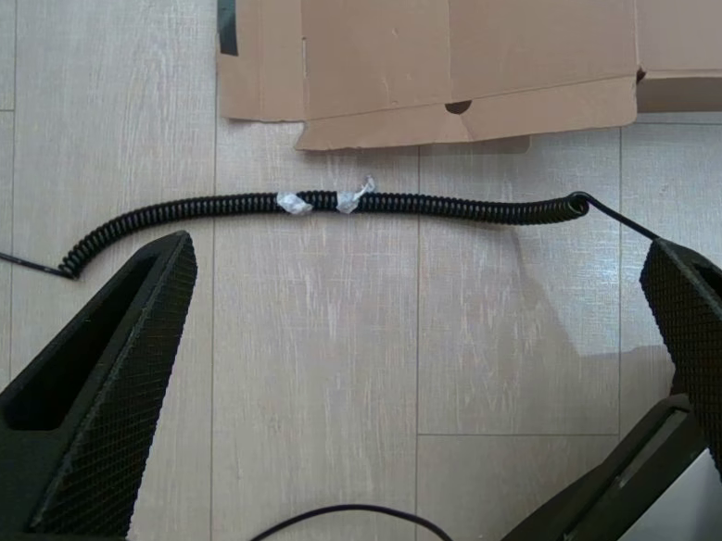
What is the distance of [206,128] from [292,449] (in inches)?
13.41

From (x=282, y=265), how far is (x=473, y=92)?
250mm

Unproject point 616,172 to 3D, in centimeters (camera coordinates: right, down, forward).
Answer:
(26.2, -10.0, 61.0)

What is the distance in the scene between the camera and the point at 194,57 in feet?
2.038

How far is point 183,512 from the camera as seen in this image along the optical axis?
0.611 meters

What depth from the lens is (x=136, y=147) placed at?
0.621 meters

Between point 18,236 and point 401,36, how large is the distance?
43.9cm

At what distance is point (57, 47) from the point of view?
2.047ft

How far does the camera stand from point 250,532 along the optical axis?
608 millimetres

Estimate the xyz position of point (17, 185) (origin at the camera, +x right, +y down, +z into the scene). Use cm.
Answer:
(-35.5, -8.8, 62.3)

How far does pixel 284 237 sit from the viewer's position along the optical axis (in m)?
0.616

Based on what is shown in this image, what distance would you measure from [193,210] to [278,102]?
0.140 meters

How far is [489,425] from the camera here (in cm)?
60.6

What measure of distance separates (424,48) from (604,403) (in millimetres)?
395

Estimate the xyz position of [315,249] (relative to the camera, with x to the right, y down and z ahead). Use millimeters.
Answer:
(-46, -21, 615)

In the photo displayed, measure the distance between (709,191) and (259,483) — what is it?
54.9 centimetres

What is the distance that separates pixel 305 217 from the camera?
616mm

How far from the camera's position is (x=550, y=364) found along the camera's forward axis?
1.994ft
